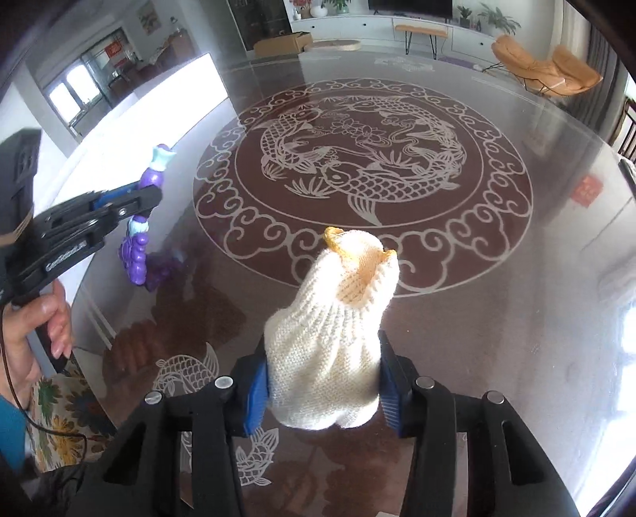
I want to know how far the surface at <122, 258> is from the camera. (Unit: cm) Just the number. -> 17.7
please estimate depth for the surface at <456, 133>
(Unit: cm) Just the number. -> 20.0
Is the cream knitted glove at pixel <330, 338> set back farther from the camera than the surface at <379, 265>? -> no
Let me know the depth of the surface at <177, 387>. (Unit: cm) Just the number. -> 13.9
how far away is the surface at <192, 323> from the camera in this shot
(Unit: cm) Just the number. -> 15.8
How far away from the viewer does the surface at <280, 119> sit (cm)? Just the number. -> 25.1
